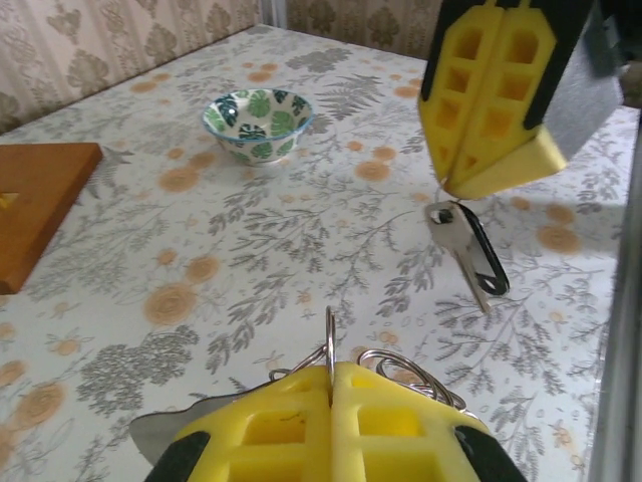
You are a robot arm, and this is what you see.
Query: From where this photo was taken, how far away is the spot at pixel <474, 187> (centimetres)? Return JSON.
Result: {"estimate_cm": 14.4}
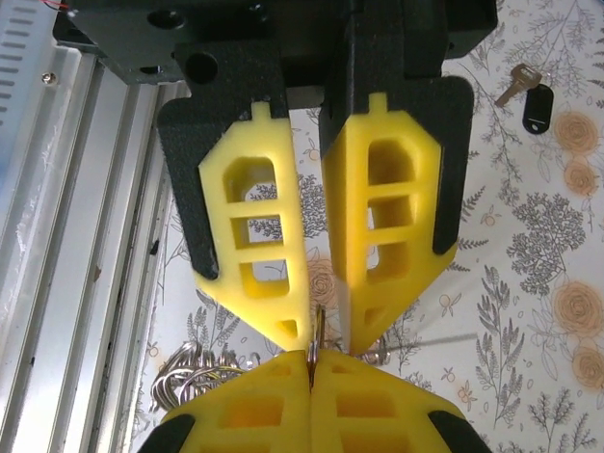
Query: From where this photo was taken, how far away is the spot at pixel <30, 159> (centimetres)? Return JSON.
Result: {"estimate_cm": 27.0}
